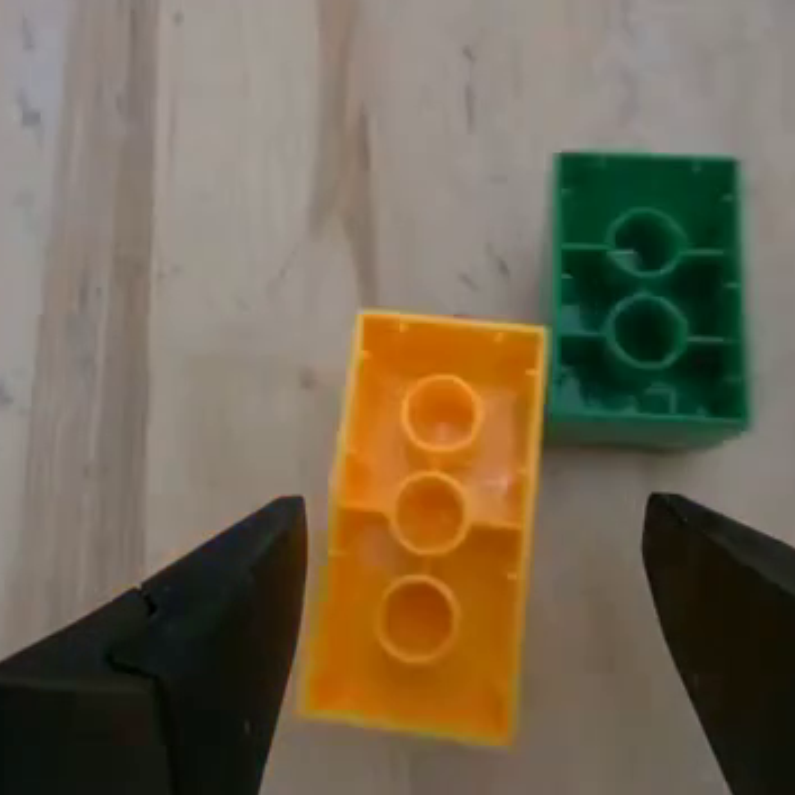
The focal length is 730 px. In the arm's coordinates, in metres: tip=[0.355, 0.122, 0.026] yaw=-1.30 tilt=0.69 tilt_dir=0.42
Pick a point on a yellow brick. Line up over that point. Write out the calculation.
Yellow brick: pixel (434, 519)
Spot straight below the gripper: (470, 524)
Gap right in the picture ≈ -0.005 m
Gap up in the picture ≈ 0.000 m
Picture right, in the arm's axes = (cos(yaw), sin(yaw)) = (cos(-1.30), sin(-1.30)) = (0.267, -0.964)
Picture up, in the arm's axes = (-sin(yaw), cos(yaw)) = (0.964, 0.267)
Move = gap right · picture right + gap up · picture up = -0.005 · (0.267, -0.964) + 0.000 · (0.964, 0.267) = (-0.001, 0.005) m
Goal = tip + move = (0.355, 0.122) + (-0.001, 0.005) = (0.354, 0.127) m
Distance to move = √((-0.001)² + 0.005²) = 0.005 m
Lined up to begin with (within 0.02 m)? 0.005 < 0.02, so yes
